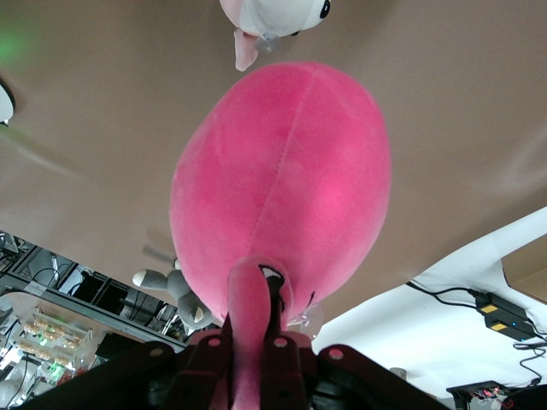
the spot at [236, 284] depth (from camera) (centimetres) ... 13.0
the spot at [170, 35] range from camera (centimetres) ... 48.7
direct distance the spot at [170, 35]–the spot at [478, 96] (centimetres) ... 44.6
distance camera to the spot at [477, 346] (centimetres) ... 96.1
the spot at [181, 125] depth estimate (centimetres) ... 60.4
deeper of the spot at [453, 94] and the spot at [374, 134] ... spot at [453, 94]
